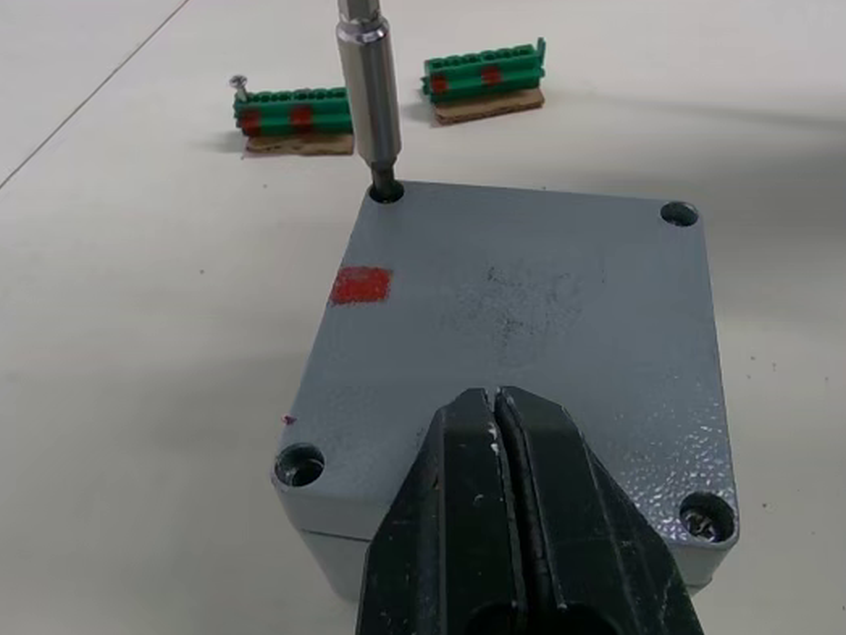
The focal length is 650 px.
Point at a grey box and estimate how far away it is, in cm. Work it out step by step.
Location: (567, 296)
Edges: (298, 393), (720, 379)
Apparent span = √((720 - 298)² + (393 - 379)²) = 422 px
Physical span ≈ 6.9 cm
Distance from the camera = focal length × physical span / apparent span = 650 × 6.9 / 422 = 10.6 cm
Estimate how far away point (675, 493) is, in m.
0.092
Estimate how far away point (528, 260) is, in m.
0.121
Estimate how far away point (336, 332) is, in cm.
11.2
